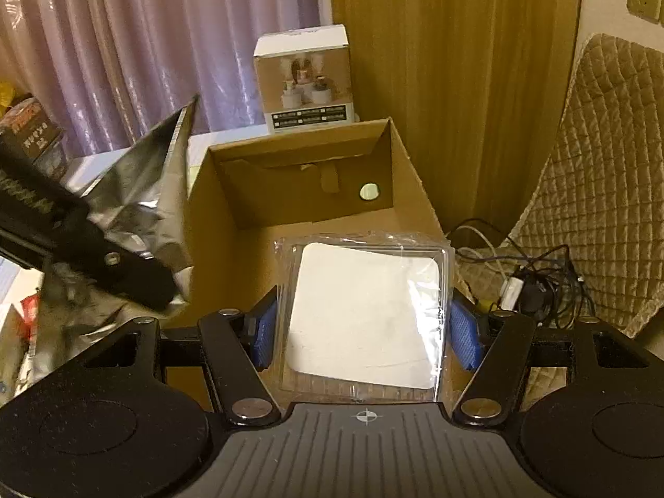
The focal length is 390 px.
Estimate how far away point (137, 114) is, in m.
1.435
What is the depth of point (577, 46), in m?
0.691
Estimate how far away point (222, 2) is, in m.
1.273
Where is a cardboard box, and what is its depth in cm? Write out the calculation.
Location: (301, 67)
Endpoints: (259, 84), (350, 73)
Span in the image = √((350 − 259)² + (84 − 73)²) = 92 px
Actual span ≈ 12.9 cm
Distance = focal length × actual span / span in the image = 390 × 12.9 / 92 = 54.7 cm
